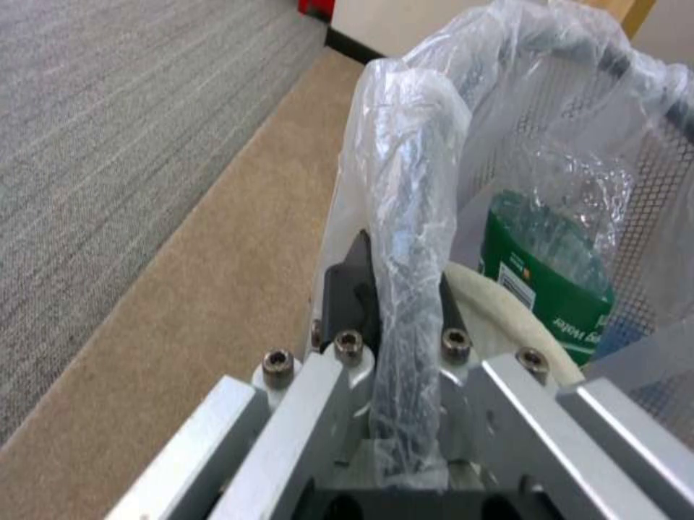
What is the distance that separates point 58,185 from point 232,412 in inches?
25.80

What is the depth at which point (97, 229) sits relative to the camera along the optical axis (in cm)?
53.2

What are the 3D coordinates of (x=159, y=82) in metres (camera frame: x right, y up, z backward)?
(-0.416, 0.301, -0.778)

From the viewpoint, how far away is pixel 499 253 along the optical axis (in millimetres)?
177

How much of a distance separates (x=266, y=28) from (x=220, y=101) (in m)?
0.401

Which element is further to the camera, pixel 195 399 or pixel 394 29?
pixel 394 29

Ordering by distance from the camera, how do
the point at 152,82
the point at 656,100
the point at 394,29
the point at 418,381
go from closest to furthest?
the point at 418,381 → the point at 656,100 → the point at 152,82 → the point at 394,29

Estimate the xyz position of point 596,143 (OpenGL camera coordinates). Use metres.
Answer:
(0.120, 0.043, -0.168)

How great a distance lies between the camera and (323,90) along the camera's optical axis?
3.230 feet

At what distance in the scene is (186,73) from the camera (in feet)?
2.712

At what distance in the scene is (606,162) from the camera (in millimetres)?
172

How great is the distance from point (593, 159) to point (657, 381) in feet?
0.306

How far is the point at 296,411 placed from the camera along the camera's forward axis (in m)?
0.071

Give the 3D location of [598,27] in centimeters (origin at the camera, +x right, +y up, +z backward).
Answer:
(10.1, 7.1, -14.0)

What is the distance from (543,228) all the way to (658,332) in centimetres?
7.0

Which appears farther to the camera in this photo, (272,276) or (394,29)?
(394,29)

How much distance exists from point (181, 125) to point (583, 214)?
2.414 feet

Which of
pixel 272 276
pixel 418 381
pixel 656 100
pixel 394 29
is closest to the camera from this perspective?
pixel 418 381

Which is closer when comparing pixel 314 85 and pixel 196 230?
pixel 196 230

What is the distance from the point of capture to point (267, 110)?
0.847 m

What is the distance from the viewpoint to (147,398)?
1.404 ft

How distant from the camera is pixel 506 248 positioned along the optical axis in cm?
16.8

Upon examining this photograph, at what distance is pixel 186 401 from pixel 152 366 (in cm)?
5.8
